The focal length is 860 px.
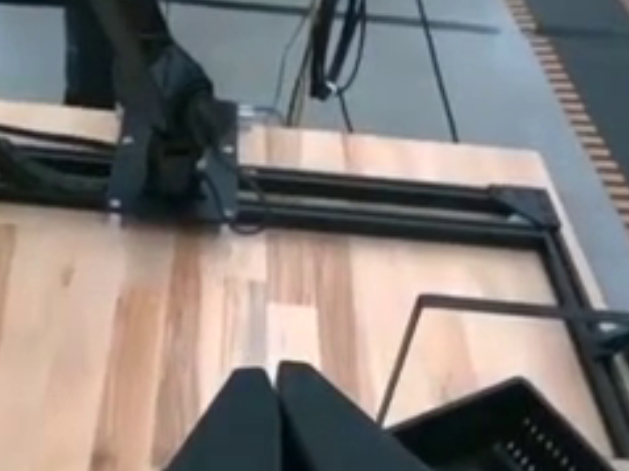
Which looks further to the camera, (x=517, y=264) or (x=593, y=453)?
(x=517, y=264)

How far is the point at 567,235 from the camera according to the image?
35.44 inches

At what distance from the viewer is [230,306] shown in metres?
0.754

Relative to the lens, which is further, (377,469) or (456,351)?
(456,351)

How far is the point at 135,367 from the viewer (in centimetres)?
68.0

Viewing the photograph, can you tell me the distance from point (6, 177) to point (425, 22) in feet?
9.048

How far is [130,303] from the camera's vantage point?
731mm

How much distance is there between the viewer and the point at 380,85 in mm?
2939

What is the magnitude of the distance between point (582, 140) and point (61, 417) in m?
2.485

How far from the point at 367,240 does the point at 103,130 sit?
0.321 meters

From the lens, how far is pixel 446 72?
3094 millimetres

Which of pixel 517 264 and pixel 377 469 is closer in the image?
pixel 377 469

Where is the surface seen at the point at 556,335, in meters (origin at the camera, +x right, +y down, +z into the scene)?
(0.210, 0.090, 0.797)

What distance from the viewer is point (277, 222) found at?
33.65 inches

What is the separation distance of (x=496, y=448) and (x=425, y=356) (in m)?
0.153

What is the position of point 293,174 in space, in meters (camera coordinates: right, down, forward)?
(-0.026, -0.064, 0.921)

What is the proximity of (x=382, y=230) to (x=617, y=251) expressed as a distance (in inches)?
67.49

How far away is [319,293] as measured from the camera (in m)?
0.789

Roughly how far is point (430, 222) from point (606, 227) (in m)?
1.756

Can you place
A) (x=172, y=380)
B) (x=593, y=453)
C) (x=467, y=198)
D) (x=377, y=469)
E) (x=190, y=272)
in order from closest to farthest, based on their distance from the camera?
(x=377, y=469), (x=593, y=453), (x=172, y=380), (x=190, y=272), (x=467, y=198)

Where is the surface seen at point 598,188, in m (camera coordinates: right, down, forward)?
(0.812, -0.135, 2.657)

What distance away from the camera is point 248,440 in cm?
8.2

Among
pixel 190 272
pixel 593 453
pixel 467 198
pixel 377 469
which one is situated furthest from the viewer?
pixel 467 198
